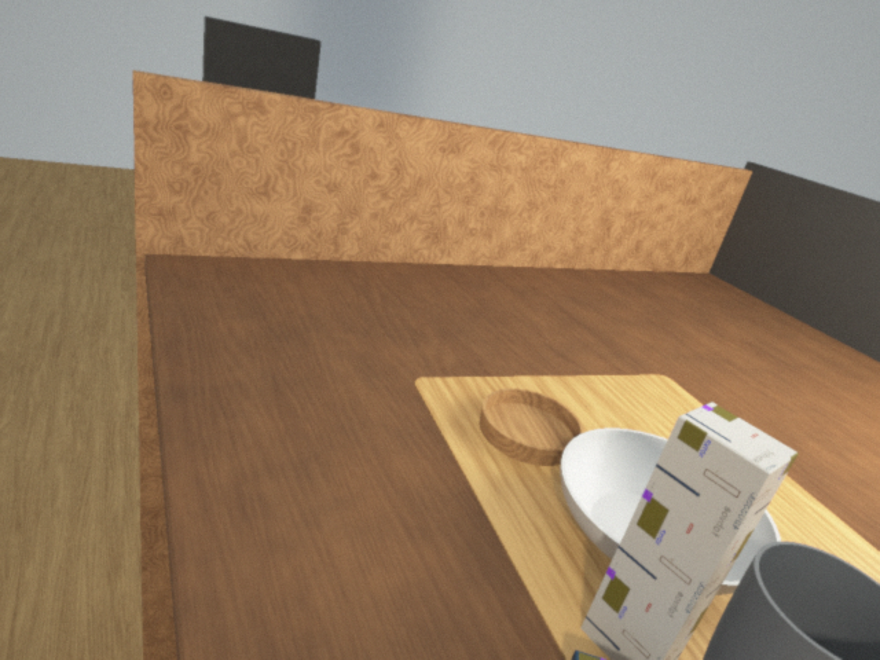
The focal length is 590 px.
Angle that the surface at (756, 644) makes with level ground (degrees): 89
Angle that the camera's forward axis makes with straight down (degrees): 65
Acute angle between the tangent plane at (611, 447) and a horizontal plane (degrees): 59
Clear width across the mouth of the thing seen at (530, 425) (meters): 0.091
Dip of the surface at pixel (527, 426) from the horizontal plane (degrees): 0
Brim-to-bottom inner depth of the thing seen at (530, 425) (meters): 0.015
